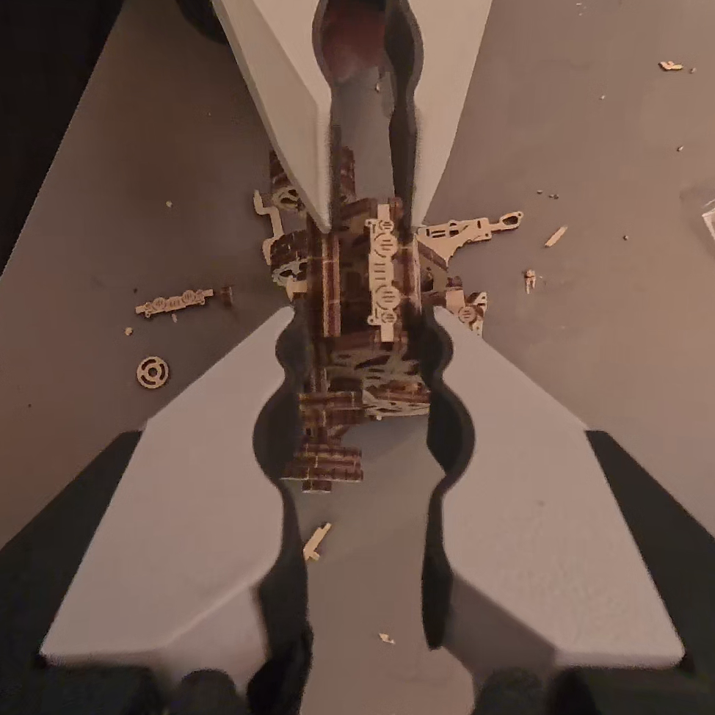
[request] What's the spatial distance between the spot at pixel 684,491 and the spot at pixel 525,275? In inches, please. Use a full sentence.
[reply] The distance of the spot at pixel 684,491 from the spot at pixel 525,275 is about 4 inches.
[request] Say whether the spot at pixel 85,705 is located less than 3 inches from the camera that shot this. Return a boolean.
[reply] True
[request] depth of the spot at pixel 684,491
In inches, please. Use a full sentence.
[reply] Measured from the camera, the spot at pixel 684,491 is 9 inches away.
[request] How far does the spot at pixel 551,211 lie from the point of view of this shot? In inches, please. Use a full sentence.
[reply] The spot at pixel 551,211 appears at a camera distance of 9 inches.
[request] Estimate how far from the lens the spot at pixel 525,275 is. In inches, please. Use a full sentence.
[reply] The scene depth at the spot at pixel 525,275 is 9 inches.
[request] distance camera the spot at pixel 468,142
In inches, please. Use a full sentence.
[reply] The scene depth at the spot at pixel 468,142 is 10 inches.
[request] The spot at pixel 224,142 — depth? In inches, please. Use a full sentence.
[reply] The spot at pixel 224,142 has a depth from the camera of 10 inches.
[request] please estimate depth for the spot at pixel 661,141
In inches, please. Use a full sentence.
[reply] By my estimate, the spot at pixel 661,141 is 9 inches from the camera.
